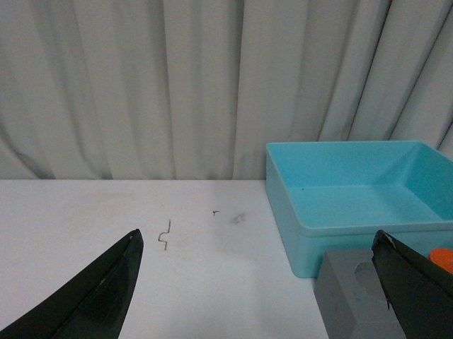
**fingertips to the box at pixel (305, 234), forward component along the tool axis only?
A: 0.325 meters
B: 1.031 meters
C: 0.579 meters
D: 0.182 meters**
D

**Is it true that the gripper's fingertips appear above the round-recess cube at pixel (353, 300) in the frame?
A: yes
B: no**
A

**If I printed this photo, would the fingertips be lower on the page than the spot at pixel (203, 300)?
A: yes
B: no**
B

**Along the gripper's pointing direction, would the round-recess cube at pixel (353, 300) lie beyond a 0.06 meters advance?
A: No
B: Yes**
B

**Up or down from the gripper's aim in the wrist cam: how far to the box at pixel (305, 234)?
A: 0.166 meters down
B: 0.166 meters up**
A

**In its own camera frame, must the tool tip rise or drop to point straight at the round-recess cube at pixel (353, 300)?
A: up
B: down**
B

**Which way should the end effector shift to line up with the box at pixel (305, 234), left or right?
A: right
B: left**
A

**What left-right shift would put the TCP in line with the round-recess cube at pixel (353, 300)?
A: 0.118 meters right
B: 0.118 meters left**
A

